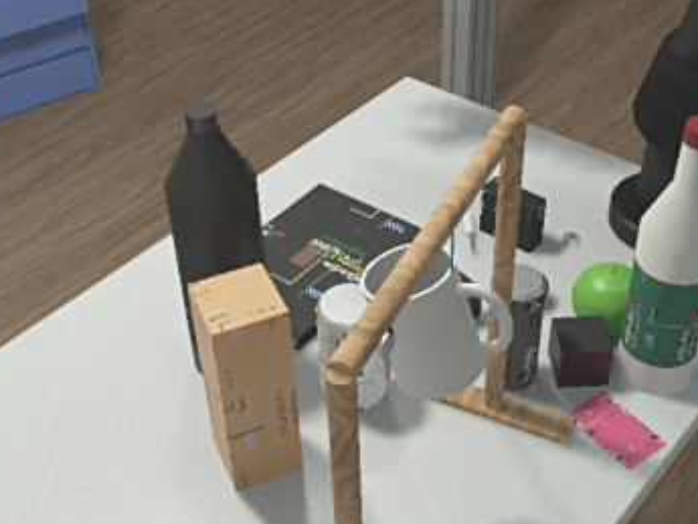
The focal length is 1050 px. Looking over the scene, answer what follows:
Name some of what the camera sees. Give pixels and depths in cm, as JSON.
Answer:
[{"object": "card", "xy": [616, 429], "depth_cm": 104.3}, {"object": "mug", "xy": [438, 328], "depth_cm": 79.9}, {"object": "bottle", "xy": [674, 272], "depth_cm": 97.2}, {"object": "block", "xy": [579, 351], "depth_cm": 105.5}]

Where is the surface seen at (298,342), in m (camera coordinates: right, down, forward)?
(-0.054, 0.087, 1.134)

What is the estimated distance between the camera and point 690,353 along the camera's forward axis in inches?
41.22

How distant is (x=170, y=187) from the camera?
0.97m

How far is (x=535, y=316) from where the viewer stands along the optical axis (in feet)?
3.34

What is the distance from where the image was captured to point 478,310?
116.4 cm

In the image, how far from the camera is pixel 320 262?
4.019ft

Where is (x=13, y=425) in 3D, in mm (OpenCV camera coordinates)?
(-342, 167, 1071)

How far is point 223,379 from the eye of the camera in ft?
2.96

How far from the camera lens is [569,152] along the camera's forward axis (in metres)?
1.41

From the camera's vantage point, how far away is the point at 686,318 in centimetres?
100.8
